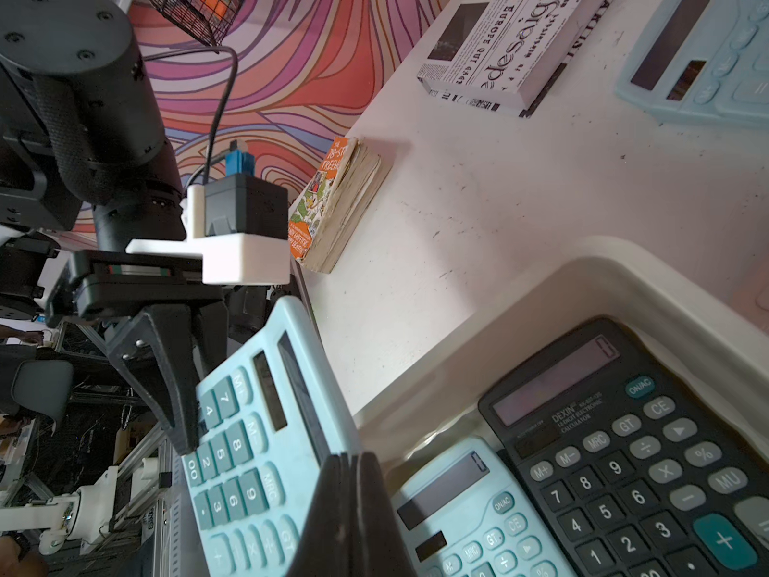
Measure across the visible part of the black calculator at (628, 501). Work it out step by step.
True size ≈ 12.4 cm
Endpoints: (566, 553), (724, 422)
Size in pixels = √((724 - 566)² + (553 - 422)²) = 205 px
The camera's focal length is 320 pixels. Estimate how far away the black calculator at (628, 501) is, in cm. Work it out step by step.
Distance from the camera = focal length · true size / size in pixels = 320 · 12.4 / 205 = 19.4 cm
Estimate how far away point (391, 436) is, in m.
0.28
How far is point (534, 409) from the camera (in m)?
0.25
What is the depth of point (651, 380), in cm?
21.3
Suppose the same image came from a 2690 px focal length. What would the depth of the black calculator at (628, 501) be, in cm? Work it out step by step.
Distance from the camera = focal length · true size / size in pixels = 2690 · 12.4 / 205 = 162.7 cm
